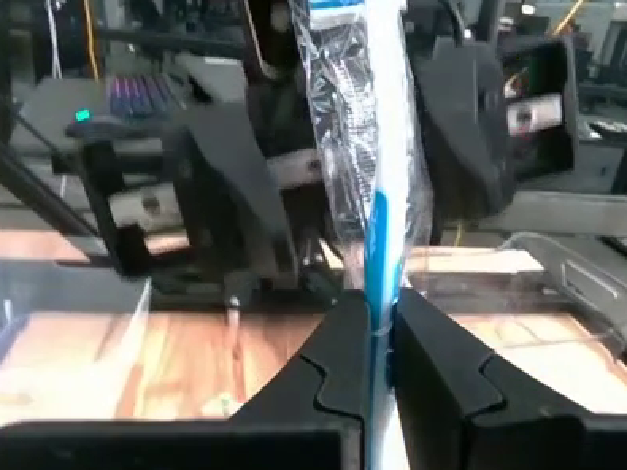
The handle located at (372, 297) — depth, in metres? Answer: 0.097 m
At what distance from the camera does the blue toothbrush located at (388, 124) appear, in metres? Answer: 0.102 m
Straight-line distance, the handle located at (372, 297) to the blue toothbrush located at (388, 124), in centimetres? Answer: 3.4 cm
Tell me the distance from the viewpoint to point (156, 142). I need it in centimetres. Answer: 18.9 cm
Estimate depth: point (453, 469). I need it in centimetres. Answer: 6.4 cm
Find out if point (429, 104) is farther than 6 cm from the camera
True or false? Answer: true
